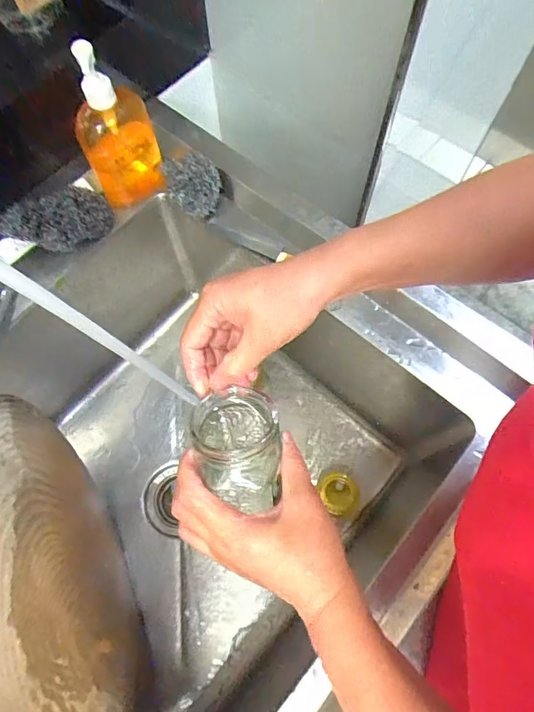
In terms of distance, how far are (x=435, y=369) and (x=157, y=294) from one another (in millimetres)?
506

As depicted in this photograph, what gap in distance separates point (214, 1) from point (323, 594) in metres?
0.703

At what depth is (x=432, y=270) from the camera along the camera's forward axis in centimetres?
32.1

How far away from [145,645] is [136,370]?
16.65 inches

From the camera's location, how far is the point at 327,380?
777mm

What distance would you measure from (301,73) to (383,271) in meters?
0.514

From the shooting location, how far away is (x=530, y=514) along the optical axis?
180 mm

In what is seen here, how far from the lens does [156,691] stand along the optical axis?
629 mm

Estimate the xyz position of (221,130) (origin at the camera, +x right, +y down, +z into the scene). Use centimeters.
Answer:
(-8.3, -41.4, 83.2)

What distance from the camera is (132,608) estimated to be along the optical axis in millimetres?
665

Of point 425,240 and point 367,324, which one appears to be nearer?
point 425,240

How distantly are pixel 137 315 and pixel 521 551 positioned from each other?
72.6 centimetres

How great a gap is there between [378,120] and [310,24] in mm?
236

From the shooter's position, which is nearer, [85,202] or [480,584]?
[480,584]

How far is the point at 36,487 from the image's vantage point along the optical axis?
50.8 centimetres

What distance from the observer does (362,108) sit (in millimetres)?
737

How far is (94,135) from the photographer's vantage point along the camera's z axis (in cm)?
53.4

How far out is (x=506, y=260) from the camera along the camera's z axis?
313mm

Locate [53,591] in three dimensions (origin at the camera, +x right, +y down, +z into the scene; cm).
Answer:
(-21.7, 24.0, 46.1)

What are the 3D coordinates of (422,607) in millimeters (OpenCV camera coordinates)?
(145, 234, 420)

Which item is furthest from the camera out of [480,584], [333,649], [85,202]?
[85,202]

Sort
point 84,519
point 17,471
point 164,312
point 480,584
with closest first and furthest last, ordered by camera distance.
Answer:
point 480,584 → point 17,471 → point 84,519 → point 164,312

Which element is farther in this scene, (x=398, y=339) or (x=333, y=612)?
(x=398, y=339)
